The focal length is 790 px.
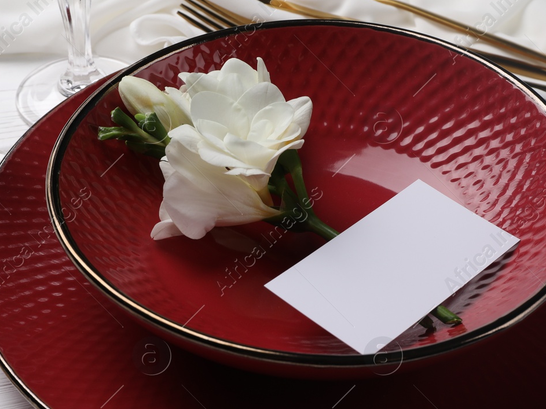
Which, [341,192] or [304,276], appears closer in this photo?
[304,276]

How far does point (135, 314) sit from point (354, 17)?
48cm

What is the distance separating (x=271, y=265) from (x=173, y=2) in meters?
0.36

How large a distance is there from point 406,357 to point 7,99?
18.6 inches

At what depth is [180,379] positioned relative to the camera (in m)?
0.42

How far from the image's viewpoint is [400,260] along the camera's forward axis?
1.54ft

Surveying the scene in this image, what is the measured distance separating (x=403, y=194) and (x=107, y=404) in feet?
0.76

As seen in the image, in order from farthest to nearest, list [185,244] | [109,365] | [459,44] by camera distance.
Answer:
[459,44] → [185,244] → [109,365]

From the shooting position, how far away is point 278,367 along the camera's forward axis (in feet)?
1.18

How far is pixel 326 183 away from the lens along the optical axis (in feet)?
1.83

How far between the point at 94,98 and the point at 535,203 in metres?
0.28

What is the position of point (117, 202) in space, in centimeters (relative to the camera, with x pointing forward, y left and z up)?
(50, 10, 0)

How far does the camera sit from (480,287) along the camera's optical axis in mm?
458

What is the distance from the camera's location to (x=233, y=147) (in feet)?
1.49

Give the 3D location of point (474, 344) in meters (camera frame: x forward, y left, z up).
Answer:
(0.36, -0.09, -0.06)

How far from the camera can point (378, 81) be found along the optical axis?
585mm

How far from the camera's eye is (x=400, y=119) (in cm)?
58

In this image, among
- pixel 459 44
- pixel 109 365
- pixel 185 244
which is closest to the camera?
pixel 109 365

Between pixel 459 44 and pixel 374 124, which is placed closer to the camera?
pixel 374 124

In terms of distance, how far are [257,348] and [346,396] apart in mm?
82

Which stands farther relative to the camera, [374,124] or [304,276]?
[374,124]

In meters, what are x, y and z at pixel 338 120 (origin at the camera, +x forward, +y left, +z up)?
(0.59, -0.05, 0.06)

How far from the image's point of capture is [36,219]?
506 mm
